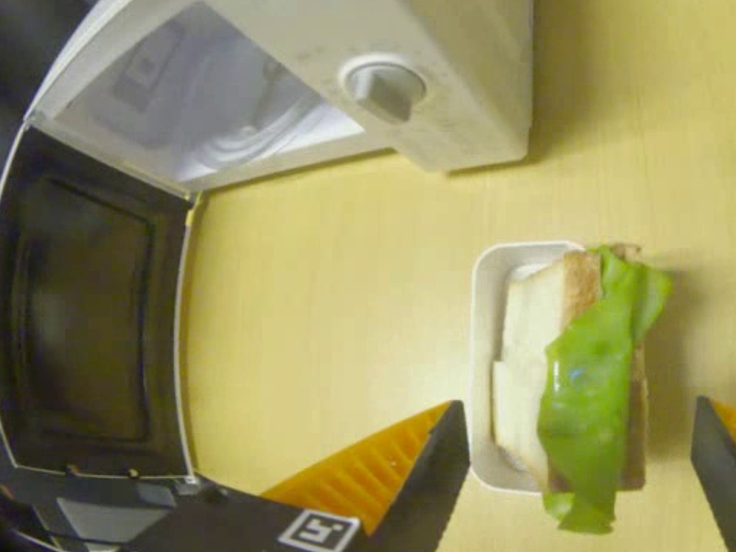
What is the depth value of pixel (302, 289)? -> Approx. 402mm
Give me the depth of pixel (713, 55). -> Approx. 228mm
Is pixel (580, 316) less than 100mm out from the lens? -> Nope
Work out how far pixel (399, 18) is from pixel (713, 55). -> Approx. 244mm
